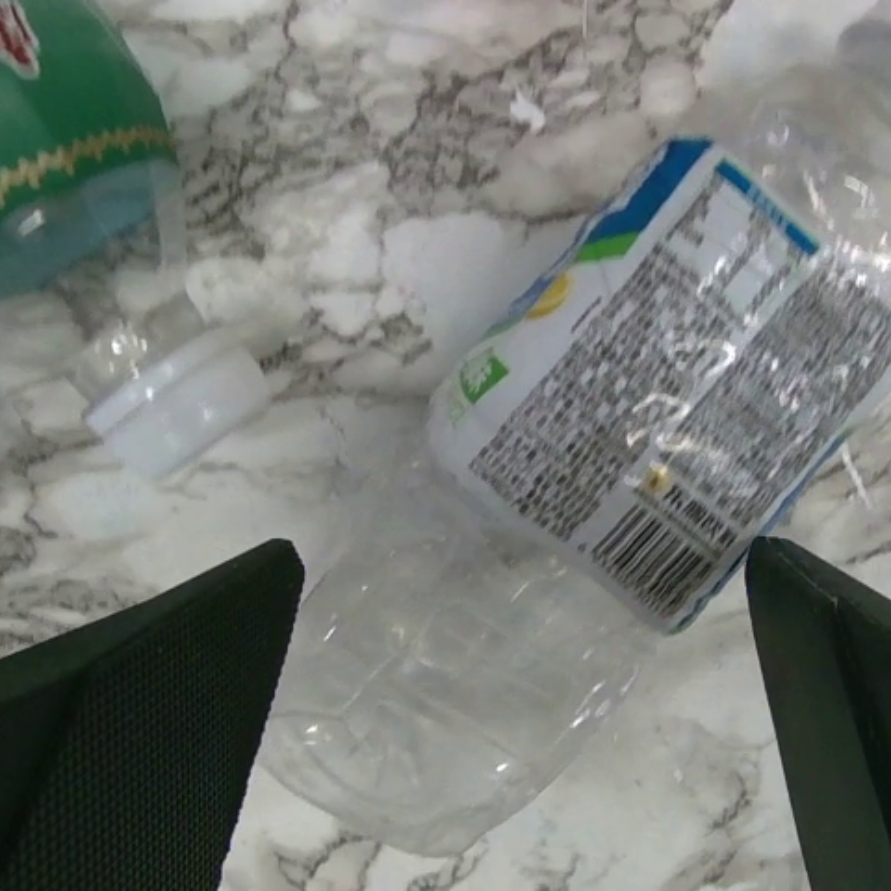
[request] Should the operator aim the camera further right or left to frame the bottle at column 643, row 413 in the middle?
[reply] Right.
[request] To slide the white cap at column 201, row 390 toward the centre of the photo, which side of it should you push on, right or left?
[reply] Left.
[request] A box must be placed so both the bottle at column 643, row 413 and the white cap at column 201, row 390 are to its left in the image. Which one should it sit just beside, the white cap at column 201, row 390 or the bottle at column 643, row 413?
[reply] The bottle.
